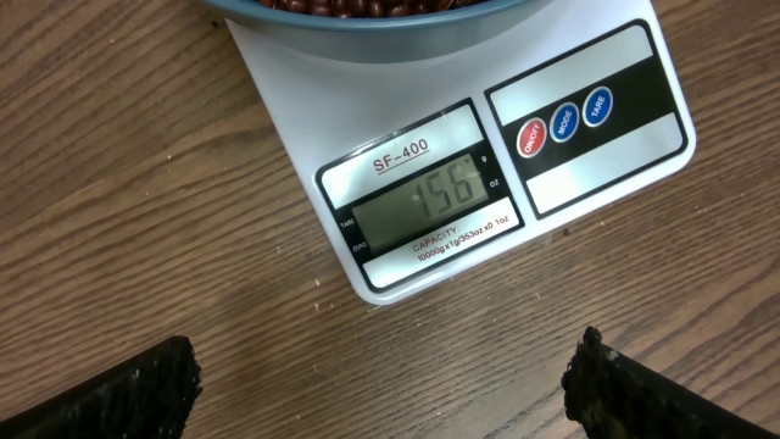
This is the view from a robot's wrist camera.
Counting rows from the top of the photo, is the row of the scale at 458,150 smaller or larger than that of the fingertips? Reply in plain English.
The row number is smaller for the scale at 458,150.

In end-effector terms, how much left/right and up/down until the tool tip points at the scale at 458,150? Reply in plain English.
2.7 cm right and 2.8 cm up, roughly.

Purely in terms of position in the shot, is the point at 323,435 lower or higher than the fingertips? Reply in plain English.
In the shot, the point at 323,435 appears lower than the fingertips.

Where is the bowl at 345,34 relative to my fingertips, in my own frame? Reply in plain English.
The move is 0.8 cm left, 7.1 cm up and 1.5 cm forward.

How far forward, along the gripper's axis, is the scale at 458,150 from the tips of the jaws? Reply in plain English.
Around 8.2 cm to go.

